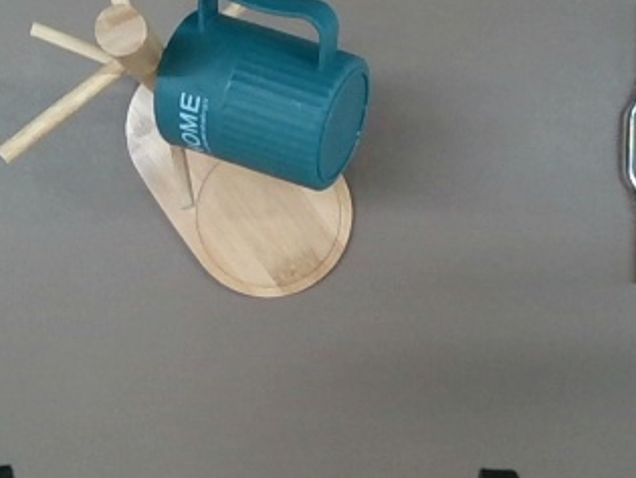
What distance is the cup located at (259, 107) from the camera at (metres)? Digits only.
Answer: 0.402
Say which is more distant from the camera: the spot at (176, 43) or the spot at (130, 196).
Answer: spot at (130, 196)
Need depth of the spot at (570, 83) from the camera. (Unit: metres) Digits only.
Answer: 0.668
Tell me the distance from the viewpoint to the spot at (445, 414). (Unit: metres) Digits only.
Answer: 0.678
